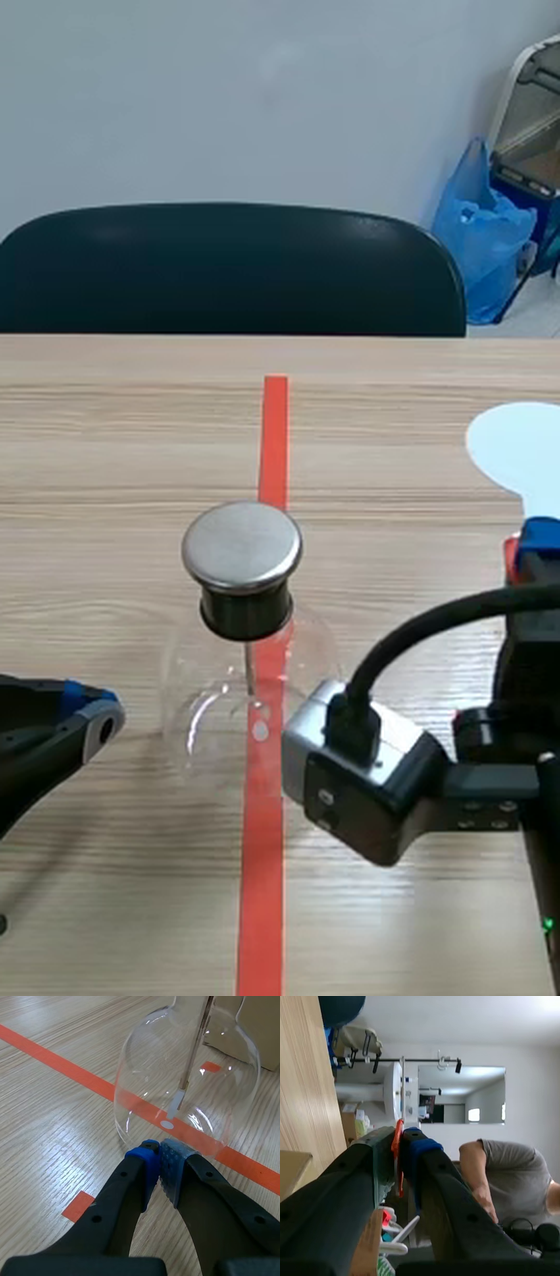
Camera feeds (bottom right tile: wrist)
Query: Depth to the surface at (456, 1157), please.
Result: 2.57m.
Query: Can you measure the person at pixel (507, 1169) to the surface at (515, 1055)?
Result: 1.84m.
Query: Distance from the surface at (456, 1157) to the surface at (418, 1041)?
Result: 1.20m.
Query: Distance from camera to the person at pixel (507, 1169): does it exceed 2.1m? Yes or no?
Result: No.
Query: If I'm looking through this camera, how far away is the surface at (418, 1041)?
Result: 2.41m.
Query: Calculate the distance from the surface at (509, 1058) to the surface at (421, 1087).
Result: 0.92m.
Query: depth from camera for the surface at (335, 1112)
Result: 0.55m.
